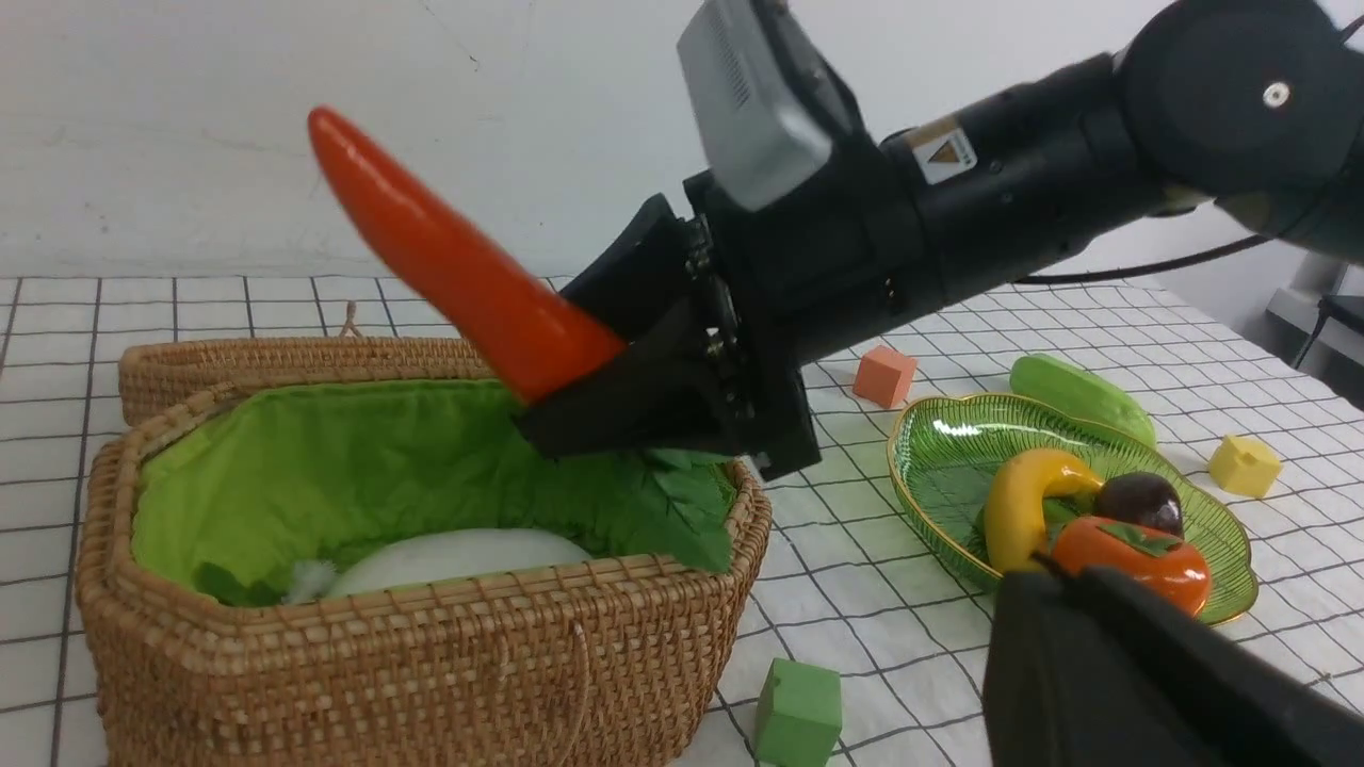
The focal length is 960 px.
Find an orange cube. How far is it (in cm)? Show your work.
Position in the image: (885, 374)
Endpoints: (874, 403), (894, 350)
Apparent span = sqrt((894 - 874)^2 + (403 - 350)^2) = 57 px
Physical span: about 4.7 cm
Distance from the camera = focal length * physical span / apparent span = 960 * 4.7 / 57 = 79.2 cm
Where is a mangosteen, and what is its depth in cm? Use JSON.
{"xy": [1141, 501], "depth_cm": 62.1}
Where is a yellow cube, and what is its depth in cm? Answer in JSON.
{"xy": [1244, 466], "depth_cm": 77.2}
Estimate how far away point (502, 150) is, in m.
0.797
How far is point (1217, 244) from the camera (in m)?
1.264
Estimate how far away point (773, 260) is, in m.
0.288
